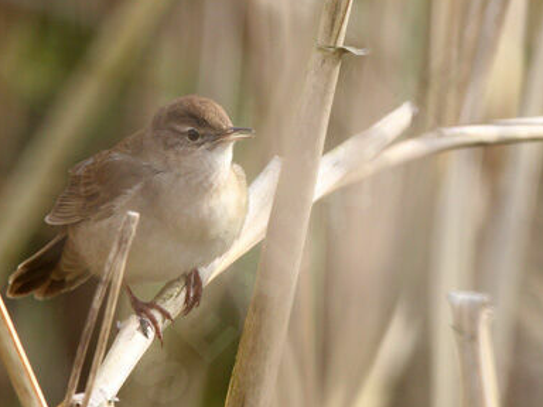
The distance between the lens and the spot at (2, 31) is 67.8 cm.
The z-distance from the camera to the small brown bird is 65.7 cm.
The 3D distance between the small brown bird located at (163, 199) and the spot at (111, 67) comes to 6.8 cm.
